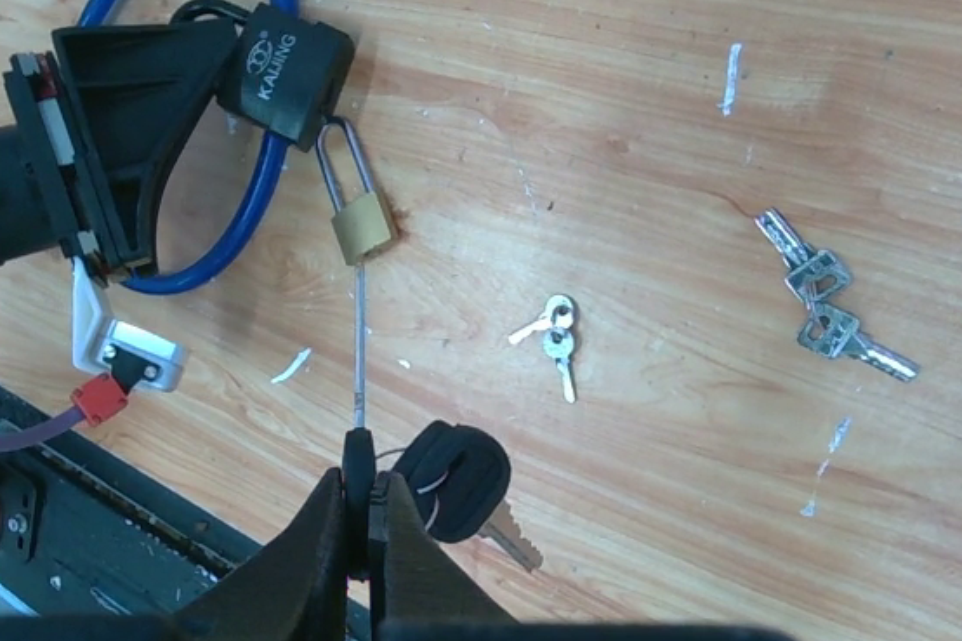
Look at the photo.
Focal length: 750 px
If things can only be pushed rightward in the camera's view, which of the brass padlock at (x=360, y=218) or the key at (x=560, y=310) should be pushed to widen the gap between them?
the key
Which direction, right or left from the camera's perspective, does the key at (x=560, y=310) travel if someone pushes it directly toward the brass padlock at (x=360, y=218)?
left
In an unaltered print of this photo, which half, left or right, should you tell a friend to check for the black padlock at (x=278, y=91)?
left
